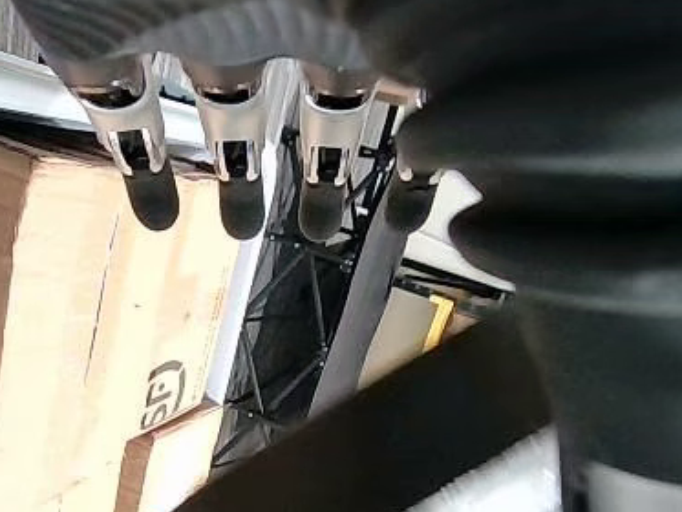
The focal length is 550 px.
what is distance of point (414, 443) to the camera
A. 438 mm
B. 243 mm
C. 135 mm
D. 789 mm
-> C
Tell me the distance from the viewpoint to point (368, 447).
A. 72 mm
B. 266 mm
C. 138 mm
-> C
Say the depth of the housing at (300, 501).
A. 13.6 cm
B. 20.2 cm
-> A
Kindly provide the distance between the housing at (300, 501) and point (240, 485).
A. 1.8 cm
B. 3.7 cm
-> A
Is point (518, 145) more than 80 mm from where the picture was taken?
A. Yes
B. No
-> B
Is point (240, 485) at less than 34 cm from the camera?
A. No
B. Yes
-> B
